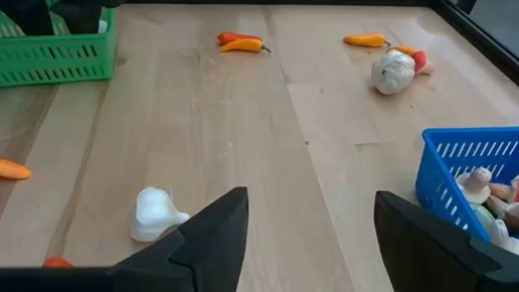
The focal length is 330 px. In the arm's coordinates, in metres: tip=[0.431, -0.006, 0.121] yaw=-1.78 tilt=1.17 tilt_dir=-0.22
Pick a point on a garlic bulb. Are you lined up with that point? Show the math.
Garlic bulb: at (393, 69)
Where the gripper would land if lowered vertically: below the image
Error right in the image ~ 0.107 m
Error up in the image ~ 0.241 m
Image right, in the arm's axes = (cos(yaw), sin(yaw)) = (cos(-1.78), sin(-1.78)) = (-0.208, -0.978)
Image up, in the arm's axes = (-sin(yaw), cos(yaw)) = (0.978, -0.208)
Move = error right * image right + error up * image up = 0.107 * (-0.208, -0.978) + 0.241 * (0.978, -0.208) = (0.213, -0.155) m
New position = tip + move = (0.431, -0.006) + (0.213, -0.155) = (0.644, -0.161) m
Length of the move = sqrt(0.213**2 + (-0.155)**2) = 0.263 m
Lined up (within 0.02 m)? 0.263 >= 0.02, so no
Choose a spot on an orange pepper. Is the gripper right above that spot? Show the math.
Orange pepper: at (249, 44)
Where the gripper would land if lowered vertically: below the image
Error right in the image ~ -0.052 m
Error up in the image ~ 0.308 m
Image right, in the arm's axes = (cos(yaw), sin(yaw)) = (cos(-1.78), sin(-1.78)) = (-0.208, -0.978)
Image up, in the arm's axes = (-sin(yaw), cos(yaw)) = (0.978, -0.208)
Move = error right * image right + error up * image up = -0.052 * (-0.208, -0.978) + 0.308 * (0.978, -0.208) = (0.312, -0.013) m
New position = tip + move = (0.431, -0.006) + (0.312, -0.013) = (0.743, -0.019) m
Length of the move = sqrt(0.312**2 + (-0.013)**2) = 0.312 m
Lined up (within 0.02 m)? 0.312 >= 0.02, so no
